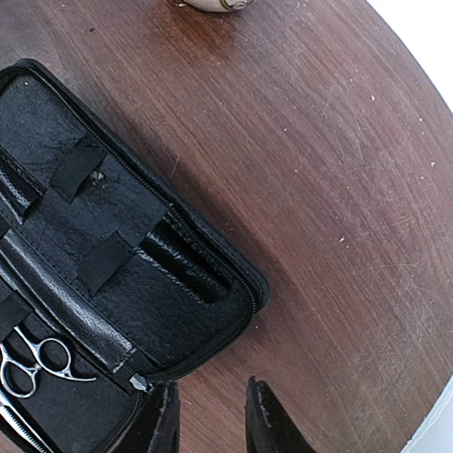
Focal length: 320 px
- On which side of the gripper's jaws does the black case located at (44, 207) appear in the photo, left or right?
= left
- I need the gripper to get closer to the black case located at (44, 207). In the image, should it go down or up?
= up
